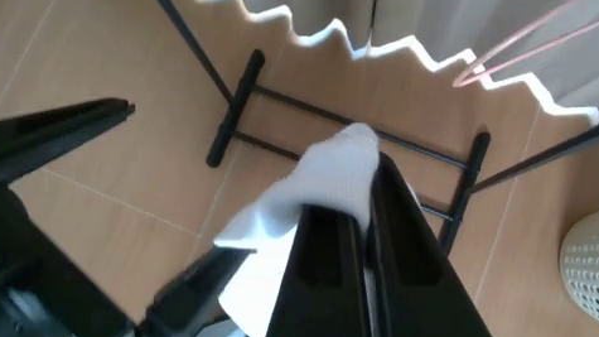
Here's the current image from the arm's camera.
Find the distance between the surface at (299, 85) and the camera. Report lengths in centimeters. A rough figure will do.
132 cm.
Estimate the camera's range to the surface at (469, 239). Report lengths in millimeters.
1173 mm.
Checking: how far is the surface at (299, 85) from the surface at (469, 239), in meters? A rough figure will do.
0.70 m.
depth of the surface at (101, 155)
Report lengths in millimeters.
1338 mm.
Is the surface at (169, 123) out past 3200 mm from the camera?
No.
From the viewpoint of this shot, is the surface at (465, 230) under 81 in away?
Yes.
